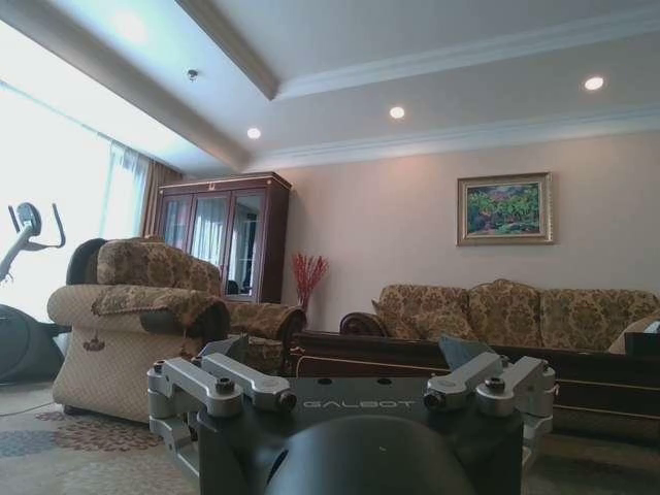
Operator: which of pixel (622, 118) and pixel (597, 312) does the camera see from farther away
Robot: Pixel (622, 118) is further.
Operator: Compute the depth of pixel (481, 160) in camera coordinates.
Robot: Maybe 3.84 m.
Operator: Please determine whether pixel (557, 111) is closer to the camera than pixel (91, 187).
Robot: Yes.
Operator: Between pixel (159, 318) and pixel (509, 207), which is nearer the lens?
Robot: Pixel (159, 318) is nearer the lens.
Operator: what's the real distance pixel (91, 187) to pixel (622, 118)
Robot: I get 5.09 m.
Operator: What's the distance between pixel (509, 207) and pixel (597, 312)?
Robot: They're about 1.15 m apart.
